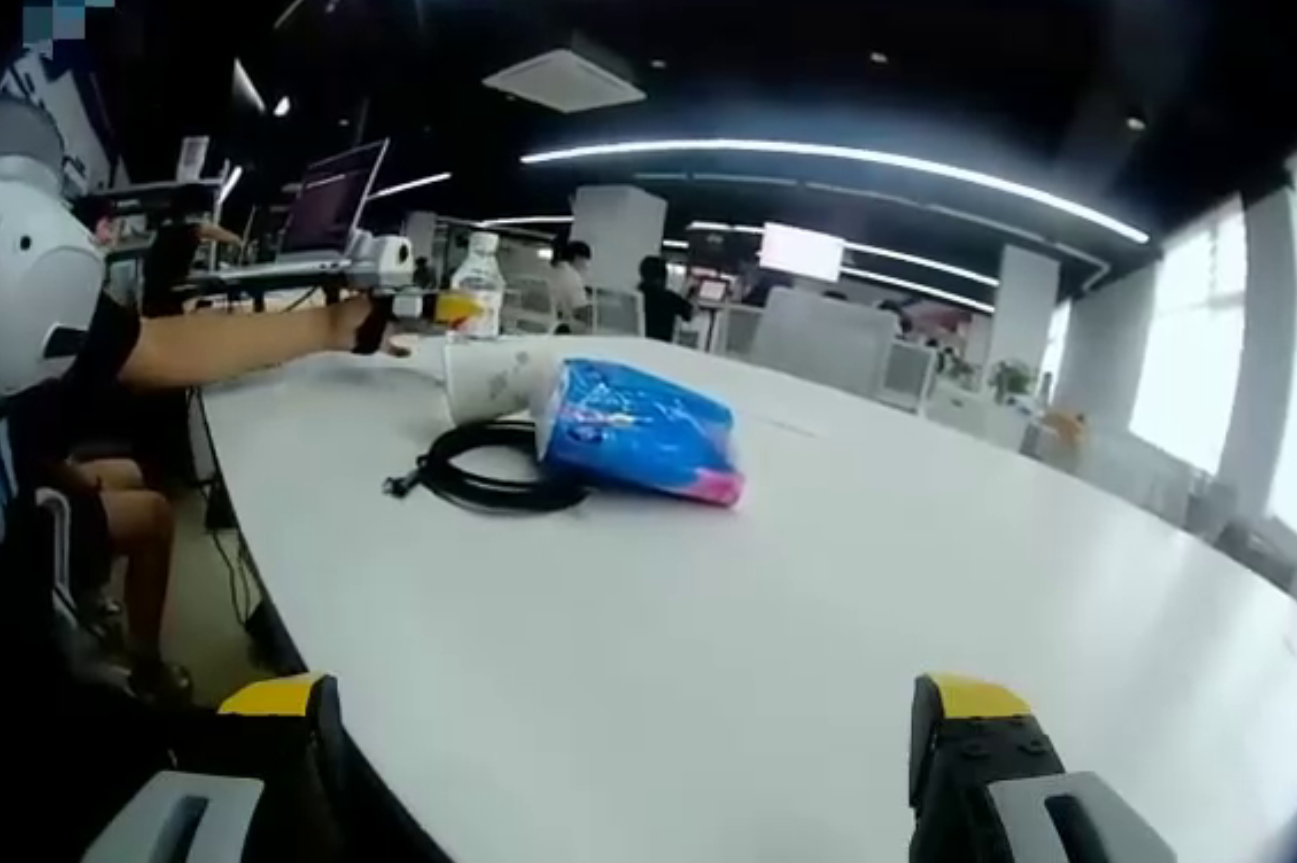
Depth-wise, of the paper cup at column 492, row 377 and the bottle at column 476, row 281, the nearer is the paper cup.
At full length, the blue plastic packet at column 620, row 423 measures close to 12.8 centimeters.
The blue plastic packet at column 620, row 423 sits 31.2 centimeters from the camera.
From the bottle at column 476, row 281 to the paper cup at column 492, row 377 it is 20.1 centimeters.
